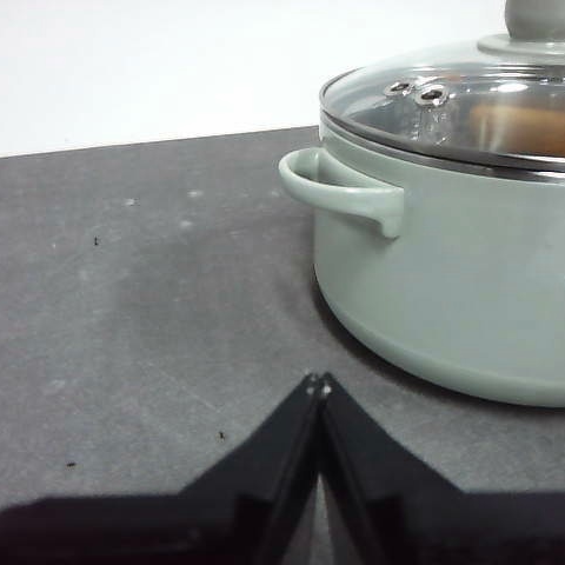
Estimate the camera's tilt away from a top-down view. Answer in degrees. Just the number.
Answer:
58
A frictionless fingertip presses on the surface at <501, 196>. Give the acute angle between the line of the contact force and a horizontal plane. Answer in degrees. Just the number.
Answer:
4
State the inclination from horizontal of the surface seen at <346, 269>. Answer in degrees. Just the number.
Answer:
90
